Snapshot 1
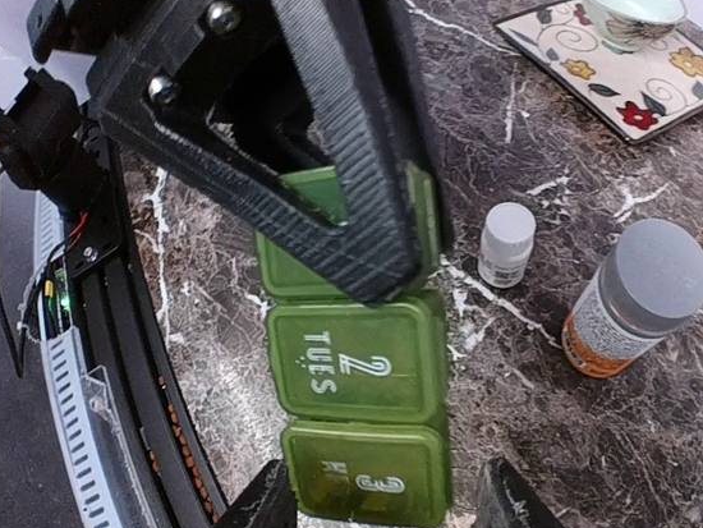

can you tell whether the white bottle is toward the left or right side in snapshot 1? right
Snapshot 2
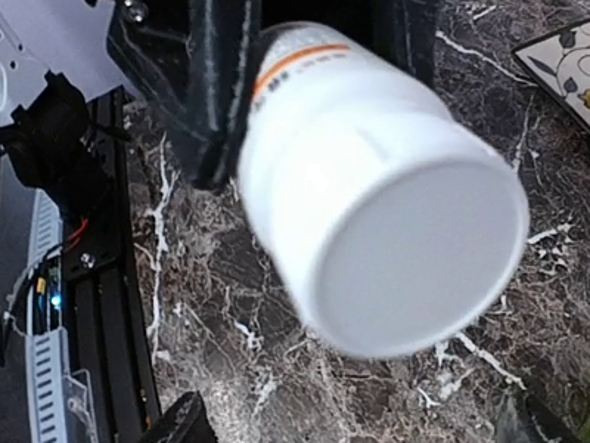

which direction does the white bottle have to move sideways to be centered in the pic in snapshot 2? left
